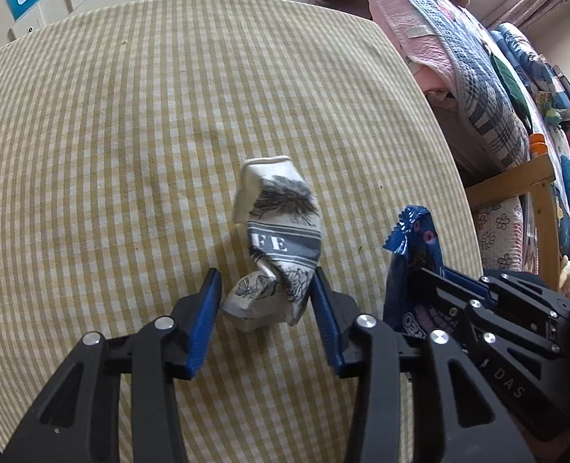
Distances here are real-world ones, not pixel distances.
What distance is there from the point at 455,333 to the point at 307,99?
7.55 inches

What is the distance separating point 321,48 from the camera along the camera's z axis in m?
0.200

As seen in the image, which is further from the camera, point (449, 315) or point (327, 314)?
point (449, 315)

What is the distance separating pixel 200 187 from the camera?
0.141 metres

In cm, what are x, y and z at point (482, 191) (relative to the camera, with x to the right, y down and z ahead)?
(42.2, -7.2, 41.4)

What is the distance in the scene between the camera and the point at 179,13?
0.158 meters

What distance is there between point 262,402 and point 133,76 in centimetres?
23.9

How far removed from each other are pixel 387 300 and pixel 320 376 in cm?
6.5

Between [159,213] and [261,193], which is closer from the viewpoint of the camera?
[261,193]

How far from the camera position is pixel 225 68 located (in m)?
0.162

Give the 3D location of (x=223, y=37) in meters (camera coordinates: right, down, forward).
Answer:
(-0.051, -0.166, 0.167)

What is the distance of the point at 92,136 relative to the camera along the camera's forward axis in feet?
0.397

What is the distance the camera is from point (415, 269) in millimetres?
144

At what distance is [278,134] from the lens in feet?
0.542

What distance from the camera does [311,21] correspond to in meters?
0.209

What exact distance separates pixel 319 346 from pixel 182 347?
0.103 m

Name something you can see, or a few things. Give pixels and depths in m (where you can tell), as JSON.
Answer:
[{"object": "crumpled cup", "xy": [276, 240], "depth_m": 0.105}, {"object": "bed", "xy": [474, 75]}, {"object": "checked table", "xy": [124, 137], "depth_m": 0.129}]

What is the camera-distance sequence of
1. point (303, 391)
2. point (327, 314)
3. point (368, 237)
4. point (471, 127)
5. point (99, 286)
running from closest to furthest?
point (327, 314)
point (99, 286)
point (303, 391)
point (368, 237)
point (471, 127)
